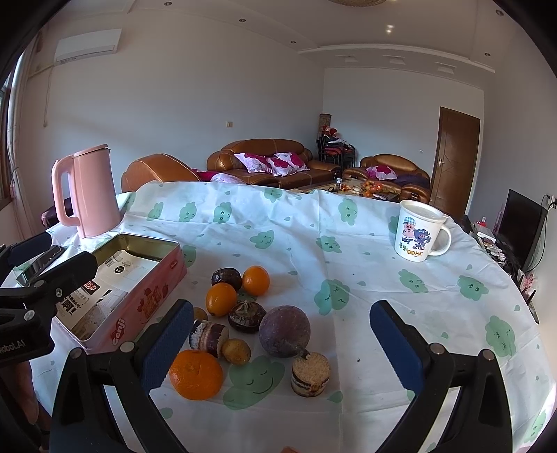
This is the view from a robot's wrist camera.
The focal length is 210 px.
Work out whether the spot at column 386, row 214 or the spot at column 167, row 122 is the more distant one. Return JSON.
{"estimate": "spot at column 167, row 122"}
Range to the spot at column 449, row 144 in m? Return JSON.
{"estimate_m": 2.78}
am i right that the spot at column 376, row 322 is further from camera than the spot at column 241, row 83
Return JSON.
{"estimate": false}
